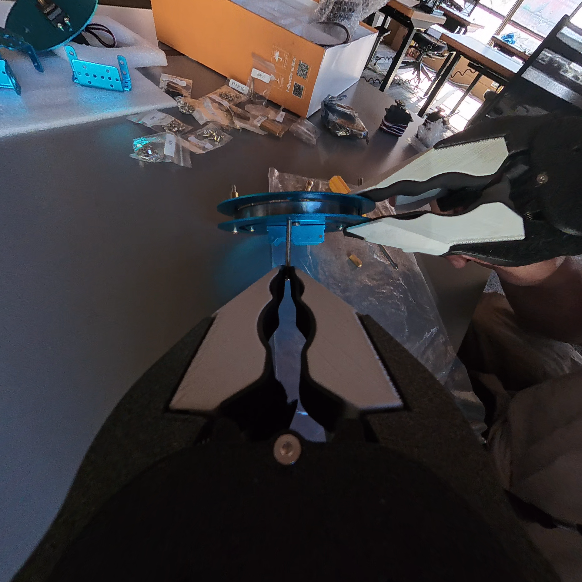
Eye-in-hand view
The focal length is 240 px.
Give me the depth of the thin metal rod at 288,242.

roughly 14.8 cm

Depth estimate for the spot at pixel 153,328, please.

roughly 17.4 cm

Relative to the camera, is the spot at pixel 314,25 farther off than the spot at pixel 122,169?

yes

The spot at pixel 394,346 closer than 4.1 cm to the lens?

no

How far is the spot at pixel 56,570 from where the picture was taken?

roughly 3.8 cm

